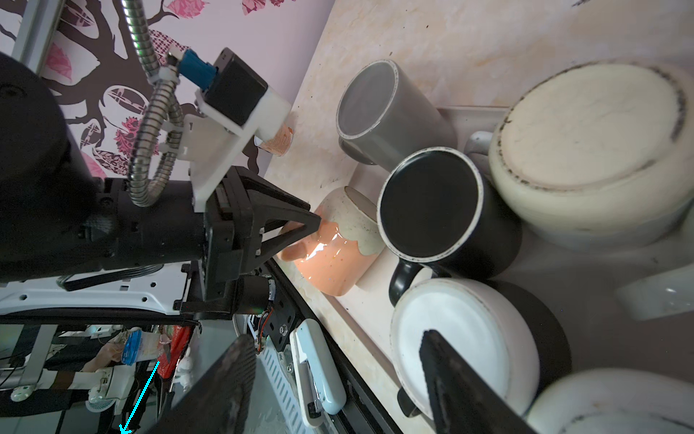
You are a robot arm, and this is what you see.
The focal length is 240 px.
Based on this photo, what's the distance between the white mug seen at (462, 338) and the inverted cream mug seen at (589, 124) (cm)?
12.1 centimetres
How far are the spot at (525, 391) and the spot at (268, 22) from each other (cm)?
76.4 centimetres
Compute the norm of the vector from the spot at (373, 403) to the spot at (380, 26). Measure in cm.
53.7 centimetres
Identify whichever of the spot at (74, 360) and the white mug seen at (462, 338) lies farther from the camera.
the spot at (74, 360)
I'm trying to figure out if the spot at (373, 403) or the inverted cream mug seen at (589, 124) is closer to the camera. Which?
the inverted cream mug seen at (589, 124)
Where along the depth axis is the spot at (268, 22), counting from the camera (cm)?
61.3 centimetres
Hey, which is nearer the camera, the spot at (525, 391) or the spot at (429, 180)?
the spot at (525, 391)
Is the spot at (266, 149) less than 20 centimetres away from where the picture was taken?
nope
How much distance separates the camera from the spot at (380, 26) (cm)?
44.3 centimetres
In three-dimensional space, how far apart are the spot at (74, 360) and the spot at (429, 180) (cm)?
136.6 centimetres
